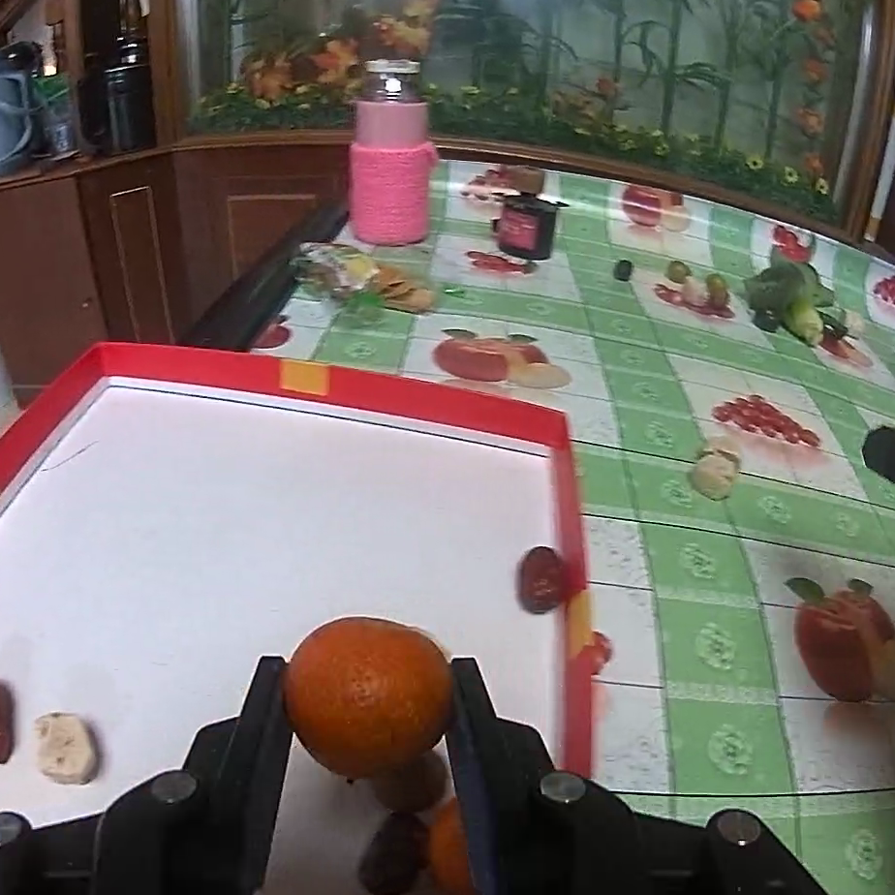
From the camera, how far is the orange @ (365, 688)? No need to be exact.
Close to 10 centimeters.
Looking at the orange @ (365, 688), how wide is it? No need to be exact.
About 3 centimeters, judging by the image.
